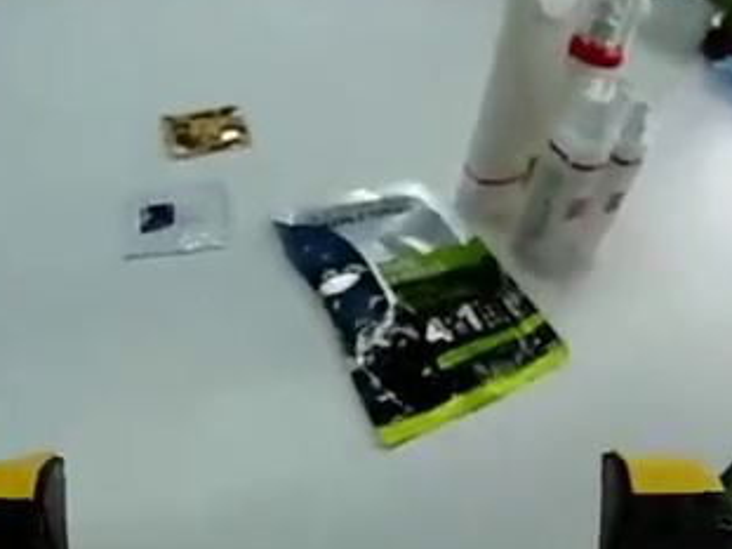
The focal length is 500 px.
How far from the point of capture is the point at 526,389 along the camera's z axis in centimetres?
24.4

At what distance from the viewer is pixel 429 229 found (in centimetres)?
30.8

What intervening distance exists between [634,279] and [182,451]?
299 millimetres

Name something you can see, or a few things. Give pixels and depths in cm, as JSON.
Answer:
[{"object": "white table", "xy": [224, 470], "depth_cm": 19.5}, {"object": "skincare bottles", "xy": [566, 116], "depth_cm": 23.8}, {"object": "green sachet", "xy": [424, 309], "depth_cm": 26.3}]

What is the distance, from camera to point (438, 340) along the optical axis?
25.2 centimetres

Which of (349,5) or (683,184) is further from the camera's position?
(349,5)

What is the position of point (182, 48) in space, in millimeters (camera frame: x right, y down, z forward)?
(-188, -235, 456)

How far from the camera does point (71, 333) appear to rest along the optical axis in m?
0.223

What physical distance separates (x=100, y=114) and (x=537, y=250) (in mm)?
352

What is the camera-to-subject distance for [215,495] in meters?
0.186

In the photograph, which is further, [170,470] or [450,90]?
[450,90]

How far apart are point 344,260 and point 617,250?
201mm

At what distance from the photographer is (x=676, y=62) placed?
728 millimetres

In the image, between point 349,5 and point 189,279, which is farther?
point 349,5

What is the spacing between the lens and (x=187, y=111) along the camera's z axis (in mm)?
371

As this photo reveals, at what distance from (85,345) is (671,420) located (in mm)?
321

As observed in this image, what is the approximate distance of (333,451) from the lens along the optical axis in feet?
0.685

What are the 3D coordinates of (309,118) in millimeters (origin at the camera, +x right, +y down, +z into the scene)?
(-44, -124, 384)
